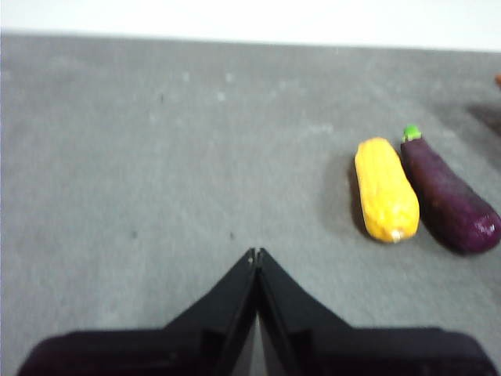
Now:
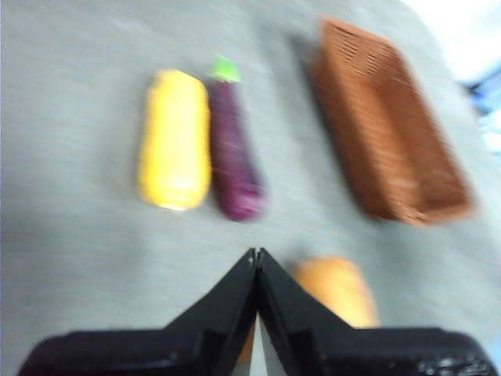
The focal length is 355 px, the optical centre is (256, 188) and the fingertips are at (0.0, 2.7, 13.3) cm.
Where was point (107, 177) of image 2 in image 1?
[332, 224]
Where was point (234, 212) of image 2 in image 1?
[465, 238]
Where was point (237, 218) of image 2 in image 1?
[468, 249]
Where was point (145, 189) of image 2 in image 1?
[367, 225]
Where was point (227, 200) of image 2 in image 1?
[452, 229]
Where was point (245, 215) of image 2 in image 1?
[478, 240]
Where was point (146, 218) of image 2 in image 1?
[375, 254]
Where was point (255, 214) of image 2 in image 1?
[489, 237]
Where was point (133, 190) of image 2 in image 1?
[356, 233]
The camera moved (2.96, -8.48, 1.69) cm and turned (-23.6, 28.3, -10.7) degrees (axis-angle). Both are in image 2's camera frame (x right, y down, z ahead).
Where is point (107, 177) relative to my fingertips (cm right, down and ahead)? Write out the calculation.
In image 1: (332, 224)
Lens distortion: small
Corrected for the turn = (332, 224) rotated by (23.6, -28.3, 10.7) degrees = (157, 68)
Shift in y = 68 - 177 = -109 px
Pixels from centre = 68 - 188 = -120 px
Depth = (focal length * move down - pixels from centre * move ahead) / shift = (355 * (-8.48) - (-120) * 1.69) / (-109) = (-3010.4 - (-202.8)) / (-109) = -2807.6 / (-109) = 25.8 cm
Right of the camera = (x - centre x) * depth / focal length = (107 - 256) * 25.8 / 355 = -10.8 cm
Down from the camera = (y - centre y) * depth / focal length = (177 - 188) * 25.8 / 355 = -0.8 cm
Offset = (right, down, depth) - fingertips = (-10.8, -0.8, 25.8) - (0.0, 2.7, 13.3) = (-10.8, -3.5, 12.5) cm
Between the fingers? no
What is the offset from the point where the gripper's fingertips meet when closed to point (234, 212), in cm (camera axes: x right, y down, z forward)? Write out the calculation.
In image 1: (465, 238)
Lens distortion: small
Corrected for the turn = (465, 238) rotated by (23.6, -28.3, 10.7) degrees = (272, 109)
Shift in y = 109 - 212 = -103 px
Pixels from centre = 109 - 188 = -79 px
Depth = (focal length * move down - pixels from centre * move ahead) / shift = (355 * (-8.48) - (-79) * 1.69) / (-103) = (-3010.4 - (-133.51)) / (-103) = -2876.89 / (-103) = 27.9 cm
Right of the camera = (x - centre x) * depth / focal length = (234 - 256) * 27.9 / 355 = -1.7 cm
Down from the camera = (y - centre y) * depth / focal length = (212 - 188) * 27.9 / 355 = 1.9 cm
Offset = (right, down, depth) - fingertips = (-1.7, 1.9, 27.9) - (0.0, 2.7, 13.3) = (-1.7, -0.8, 14.6) cm
Between the fingers? no
